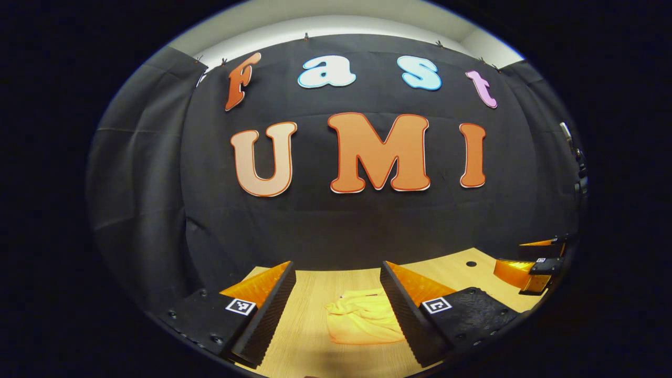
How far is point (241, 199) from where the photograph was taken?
0.625 m

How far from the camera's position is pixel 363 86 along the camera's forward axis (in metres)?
0.485

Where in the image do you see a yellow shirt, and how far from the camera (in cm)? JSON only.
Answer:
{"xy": [362, 317], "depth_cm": 36.6}

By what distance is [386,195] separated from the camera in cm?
57.4

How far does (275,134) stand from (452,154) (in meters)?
0.681

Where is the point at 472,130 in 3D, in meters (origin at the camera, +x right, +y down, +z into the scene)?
(0.566, -0.297, 0.478)

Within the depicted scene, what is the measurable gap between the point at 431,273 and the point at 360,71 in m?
0.974

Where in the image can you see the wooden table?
(310, 325)

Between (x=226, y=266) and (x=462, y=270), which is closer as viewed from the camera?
(x=462, y=270)

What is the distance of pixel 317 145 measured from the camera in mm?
550

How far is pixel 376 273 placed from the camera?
0.644 m

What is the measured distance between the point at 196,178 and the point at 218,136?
24.1cm

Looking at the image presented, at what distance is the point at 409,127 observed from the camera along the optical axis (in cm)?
50.6

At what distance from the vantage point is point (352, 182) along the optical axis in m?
0.562

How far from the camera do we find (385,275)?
0.125 metres

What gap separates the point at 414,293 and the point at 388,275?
0.034 meters

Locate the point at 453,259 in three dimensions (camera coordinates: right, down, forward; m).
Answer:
(0.588, 0.373, 0.626)

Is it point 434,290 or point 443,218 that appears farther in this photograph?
point 443,218

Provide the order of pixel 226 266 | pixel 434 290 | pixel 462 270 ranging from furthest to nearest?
pixel 226 266 → pixel 462 270 → pixel 434 290
